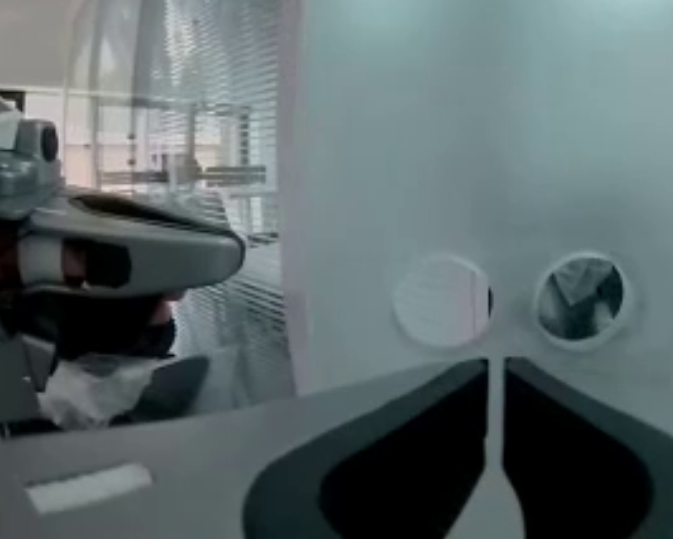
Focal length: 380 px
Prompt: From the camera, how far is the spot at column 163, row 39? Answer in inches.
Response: approximately 50.1 inches

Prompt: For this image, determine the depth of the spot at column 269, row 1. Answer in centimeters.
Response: approximately 78.6 centimeters

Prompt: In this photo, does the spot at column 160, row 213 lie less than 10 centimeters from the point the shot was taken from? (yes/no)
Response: no

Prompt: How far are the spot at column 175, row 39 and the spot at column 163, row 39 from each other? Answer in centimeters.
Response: approximately 13.5 centimeters

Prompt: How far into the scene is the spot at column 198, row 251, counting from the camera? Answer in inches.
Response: approximately 7.8 inches

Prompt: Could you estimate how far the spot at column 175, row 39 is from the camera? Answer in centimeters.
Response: approximately 118.5 centimeters

